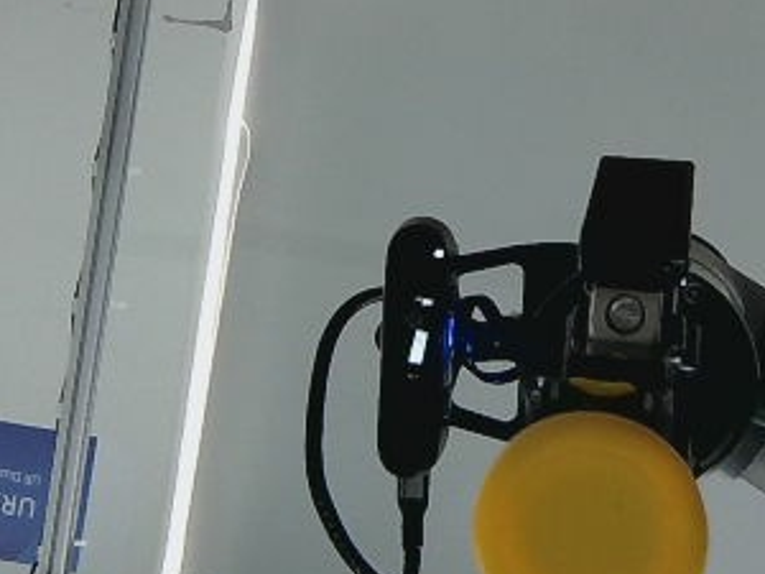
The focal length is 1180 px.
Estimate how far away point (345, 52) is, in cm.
241.6
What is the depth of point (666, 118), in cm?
237.0
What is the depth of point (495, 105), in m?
2.394
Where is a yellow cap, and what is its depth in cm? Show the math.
Position in the image: (590, 516)
Endpoints: (475, 533), (705, 533)
Size in the image = 705 − 475 = 230 px
Physical size ≈ 4.0 cm
Depth = focal length × physical size / size in the image = 1180 × 4.0 / 230 = 20.5 cm
